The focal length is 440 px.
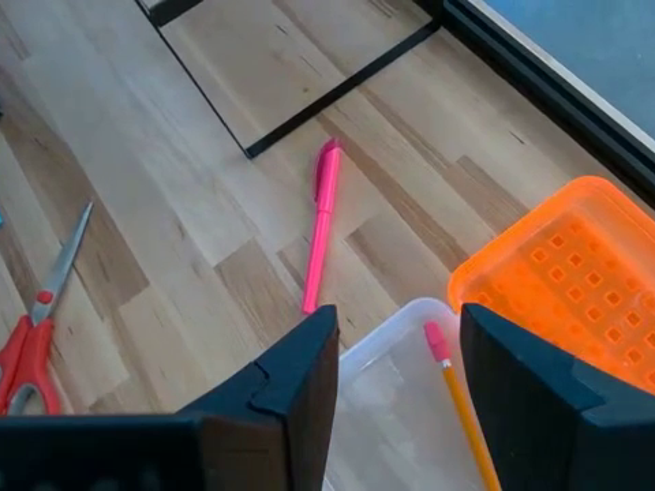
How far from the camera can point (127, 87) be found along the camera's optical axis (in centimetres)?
41.5

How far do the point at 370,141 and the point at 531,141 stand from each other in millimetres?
126

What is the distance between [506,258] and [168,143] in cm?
28.9

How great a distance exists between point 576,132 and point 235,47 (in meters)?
0.303

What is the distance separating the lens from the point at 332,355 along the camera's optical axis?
87 millimetres

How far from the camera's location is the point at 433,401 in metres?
0.285

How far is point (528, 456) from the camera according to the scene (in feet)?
0.229

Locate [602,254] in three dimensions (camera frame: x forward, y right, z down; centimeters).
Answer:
(29.0, 19.0, 0.6)

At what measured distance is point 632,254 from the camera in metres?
0.284

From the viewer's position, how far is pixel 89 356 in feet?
1.093

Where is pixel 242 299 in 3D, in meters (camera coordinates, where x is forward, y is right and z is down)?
(0.329, -0.061, 0.039)

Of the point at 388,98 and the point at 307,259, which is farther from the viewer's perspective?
the point at 388,98

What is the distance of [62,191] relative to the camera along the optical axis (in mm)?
388

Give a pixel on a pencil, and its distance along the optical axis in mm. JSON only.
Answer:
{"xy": [457, 396], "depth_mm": 278}

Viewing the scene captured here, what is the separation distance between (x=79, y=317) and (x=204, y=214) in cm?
11.8

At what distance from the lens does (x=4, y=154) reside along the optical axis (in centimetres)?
41.1

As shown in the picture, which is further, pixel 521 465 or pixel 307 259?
pixel 307 259

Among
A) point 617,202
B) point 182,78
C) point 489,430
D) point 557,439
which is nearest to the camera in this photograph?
point 557,439
